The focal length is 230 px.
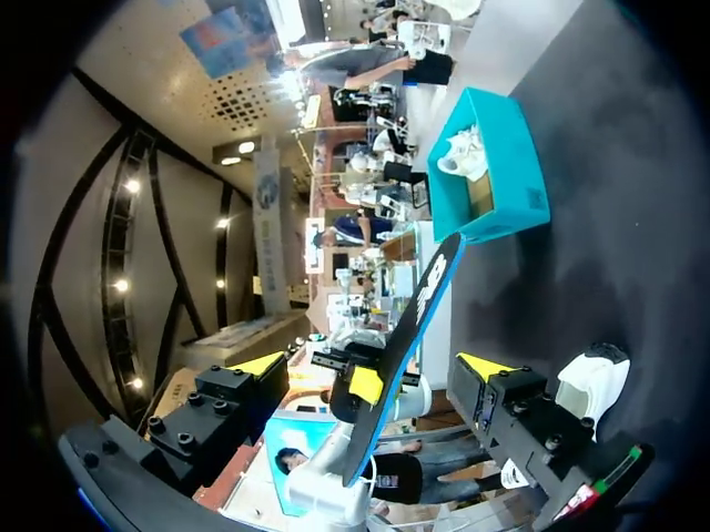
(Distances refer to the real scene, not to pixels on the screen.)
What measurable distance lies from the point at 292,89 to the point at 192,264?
510.2cm

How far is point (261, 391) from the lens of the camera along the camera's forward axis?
0.261 ft

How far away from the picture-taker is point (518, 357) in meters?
0.448

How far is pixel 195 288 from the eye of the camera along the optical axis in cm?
480.2

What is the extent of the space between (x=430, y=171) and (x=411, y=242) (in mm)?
824

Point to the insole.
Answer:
(413, 323)

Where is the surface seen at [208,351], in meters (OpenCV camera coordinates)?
(-3.850, 1.871, 4.299)

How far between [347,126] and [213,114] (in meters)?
3.828

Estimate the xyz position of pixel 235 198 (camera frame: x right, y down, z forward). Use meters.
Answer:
(-4.145, -2.261, 6.036)

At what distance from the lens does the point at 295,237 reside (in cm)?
675.7

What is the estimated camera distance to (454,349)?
2.921 feet

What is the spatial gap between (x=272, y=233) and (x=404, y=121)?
466.6cm

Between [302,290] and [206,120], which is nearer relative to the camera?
[206,120]

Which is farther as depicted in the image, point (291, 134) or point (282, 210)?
point (282, 210)

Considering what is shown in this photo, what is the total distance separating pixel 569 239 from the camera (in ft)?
0.979

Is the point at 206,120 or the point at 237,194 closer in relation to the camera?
the point at 206,120

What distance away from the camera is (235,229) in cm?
612.2

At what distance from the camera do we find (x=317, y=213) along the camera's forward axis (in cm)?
669.0
